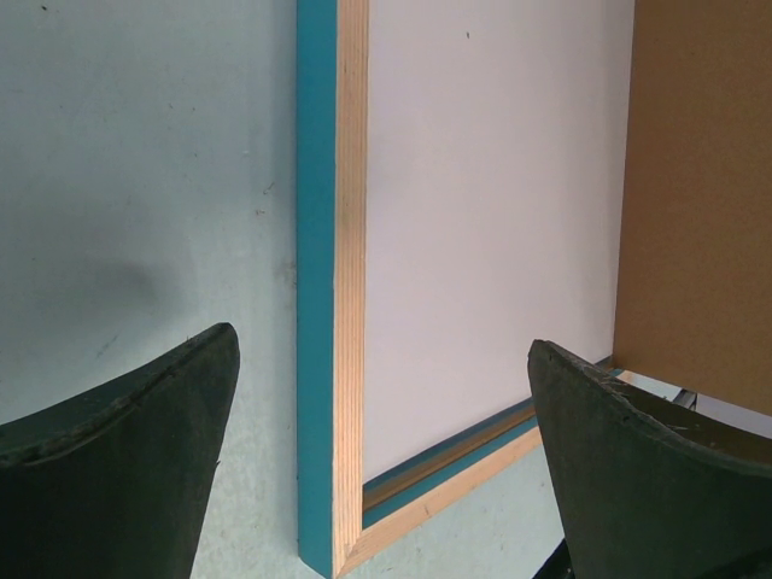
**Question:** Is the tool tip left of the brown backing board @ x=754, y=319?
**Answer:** Yes

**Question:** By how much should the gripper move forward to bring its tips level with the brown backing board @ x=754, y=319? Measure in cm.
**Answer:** Approximately 11.7 centimetres

